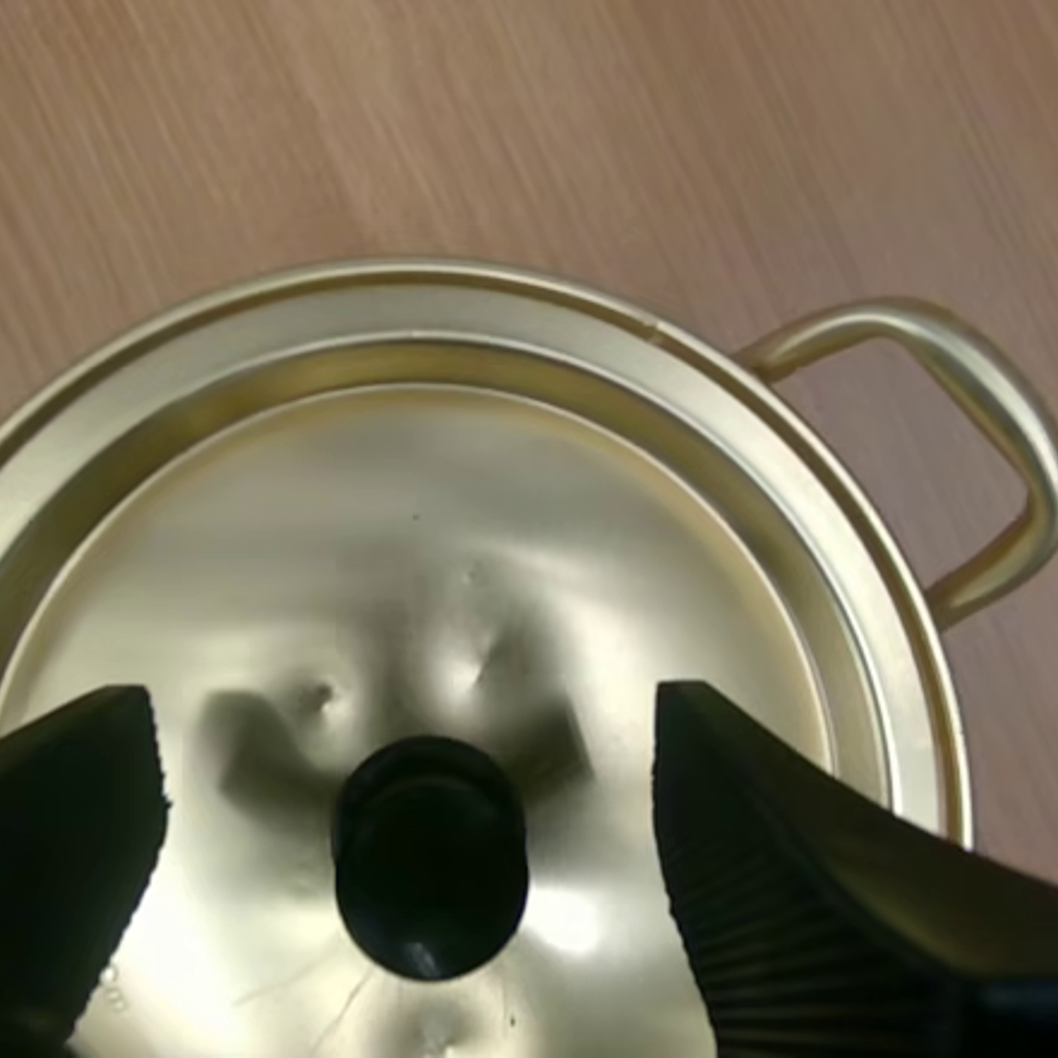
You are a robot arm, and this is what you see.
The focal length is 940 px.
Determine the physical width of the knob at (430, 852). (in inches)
0.9 in.

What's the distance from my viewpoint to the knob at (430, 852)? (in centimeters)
11.4 cm.

